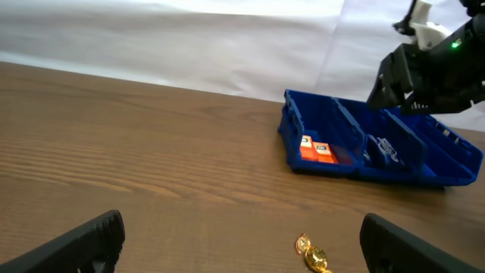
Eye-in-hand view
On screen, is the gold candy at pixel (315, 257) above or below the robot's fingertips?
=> below
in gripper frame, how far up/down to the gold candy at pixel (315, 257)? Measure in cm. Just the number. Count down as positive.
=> 15.8
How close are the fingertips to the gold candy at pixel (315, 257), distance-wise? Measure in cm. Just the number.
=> 20.8
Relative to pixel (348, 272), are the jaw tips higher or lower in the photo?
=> higher
